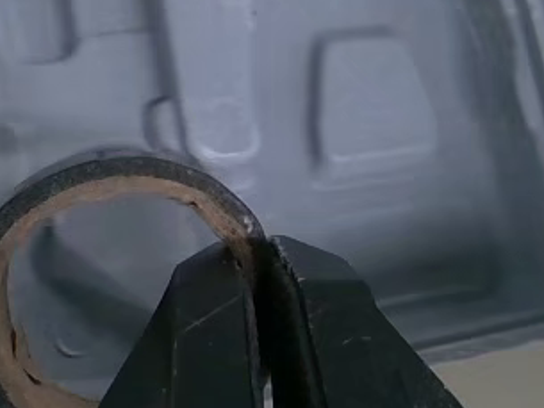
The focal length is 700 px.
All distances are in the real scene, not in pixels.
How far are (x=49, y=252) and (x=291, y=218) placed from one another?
4.8cm

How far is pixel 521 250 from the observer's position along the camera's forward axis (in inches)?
5.94

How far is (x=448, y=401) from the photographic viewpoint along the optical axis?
0.223ft

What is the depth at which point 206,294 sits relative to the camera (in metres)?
0.08

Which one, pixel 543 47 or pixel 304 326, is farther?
pixel 543 47

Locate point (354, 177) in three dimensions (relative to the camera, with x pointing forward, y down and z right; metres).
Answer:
(0.146, -0.006, 0.016)

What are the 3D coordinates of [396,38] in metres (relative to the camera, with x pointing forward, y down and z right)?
(0.153, -0.035, 0.026)

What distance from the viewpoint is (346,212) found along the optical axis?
144 mm

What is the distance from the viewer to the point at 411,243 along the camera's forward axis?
5.79 inches

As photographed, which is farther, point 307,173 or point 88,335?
point 307,173

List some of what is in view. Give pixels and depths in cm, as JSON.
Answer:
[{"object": "tape roll", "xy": [97, 300], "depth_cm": 12.4}]

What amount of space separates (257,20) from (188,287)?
3.25 inches

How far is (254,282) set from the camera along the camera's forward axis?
0.09m

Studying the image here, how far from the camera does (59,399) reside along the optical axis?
103 mm

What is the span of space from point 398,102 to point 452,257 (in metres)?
0.03

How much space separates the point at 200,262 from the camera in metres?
0.09

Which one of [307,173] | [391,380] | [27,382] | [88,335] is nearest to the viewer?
[391,380]

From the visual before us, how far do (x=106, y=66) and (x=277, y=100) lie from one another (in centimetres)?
3.5
